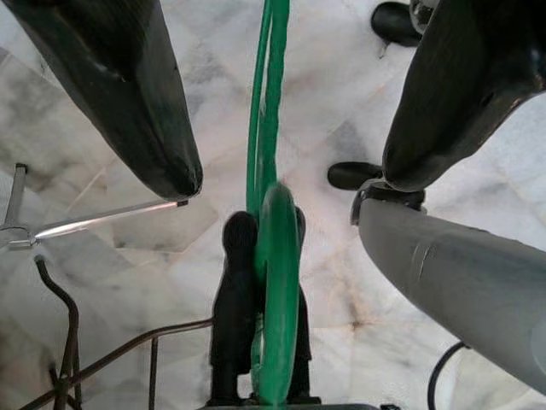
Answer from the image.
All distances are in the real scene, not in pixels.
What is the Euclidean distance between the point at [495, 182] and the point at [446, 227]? 61.5 cm
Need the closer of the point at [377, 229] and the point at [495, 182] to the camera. The point at [377, 229]
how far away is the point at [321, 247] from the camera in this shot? 87.3 cm
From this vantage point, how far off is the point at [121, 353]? 81.4 cm
